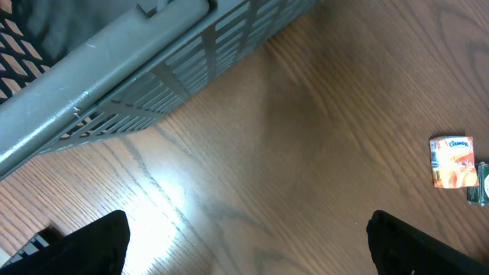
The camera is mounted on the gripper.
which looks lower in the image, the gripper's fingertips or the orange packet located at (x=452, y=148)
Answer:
the gripper's fingertips
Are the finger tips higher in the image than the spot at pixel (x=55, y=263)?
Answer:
yes
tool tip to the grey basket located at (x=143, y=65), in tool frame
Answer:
5.1 centimeters left, then 5.1 centimeters up, then 5.7 centimeters forward
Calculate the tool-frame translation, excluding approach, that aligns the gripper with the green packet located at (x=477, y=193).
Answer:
34.9 centimeters right, then 16.6 centimeters down
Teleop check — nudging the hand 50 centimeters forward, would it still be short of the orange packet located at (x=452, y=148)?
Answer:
no
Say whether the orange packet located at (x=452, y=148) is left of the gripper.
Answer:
no
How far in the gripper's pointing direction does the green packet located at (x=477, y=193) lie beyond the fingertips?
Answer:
about 22.6 centimeters
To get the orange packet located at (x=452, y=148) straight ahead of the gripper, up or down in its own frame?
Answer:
down
